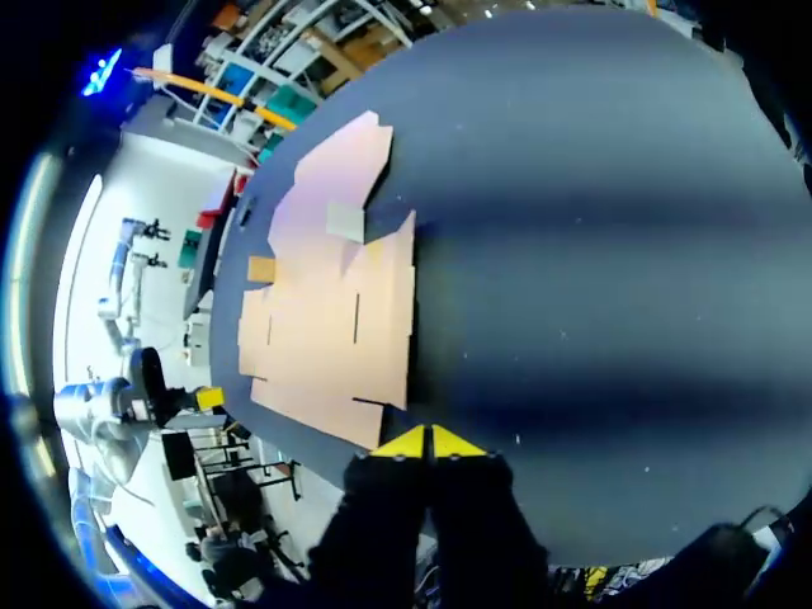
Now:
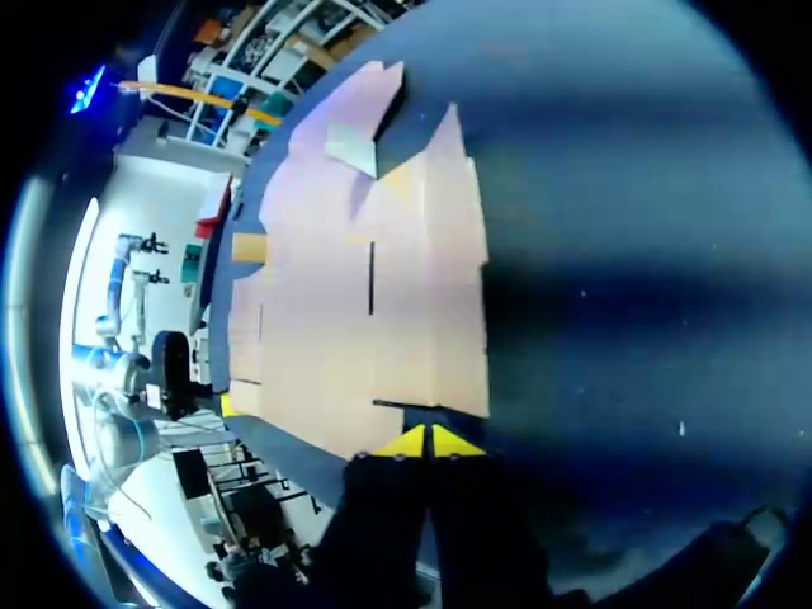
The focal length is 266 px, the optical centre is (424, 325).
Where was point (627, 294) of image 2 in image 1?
[494, 360]
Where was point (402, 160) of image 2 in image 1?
[381, 234]
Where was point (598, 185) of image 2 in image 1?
[495, 286]
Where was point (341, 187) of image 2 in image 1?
[336, 242]
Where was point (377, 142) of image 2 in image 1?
[366, 210]
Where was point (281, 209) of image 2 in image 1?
[286, 242]
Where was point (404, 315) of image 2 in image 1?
[373, 350]
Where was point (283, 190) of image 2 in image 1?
[290, 220]
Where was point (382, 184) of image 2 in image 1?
[366, 250]
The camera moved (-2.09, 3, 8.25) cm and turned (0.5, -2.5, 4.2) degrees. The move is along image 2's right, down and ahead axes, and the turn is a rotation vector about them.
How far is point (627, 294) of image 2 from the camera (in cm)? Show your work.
Same point in image 1: (494, 360)
Lens distortion: too large to triangulate
Estimated depth ≈ 7.4 cm
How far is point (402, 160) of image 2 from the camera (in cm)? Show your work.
Same point in image 1: (381, 234)
Lens distortion: too large to triangulate
Estimated depth ≈ 14.7 cm
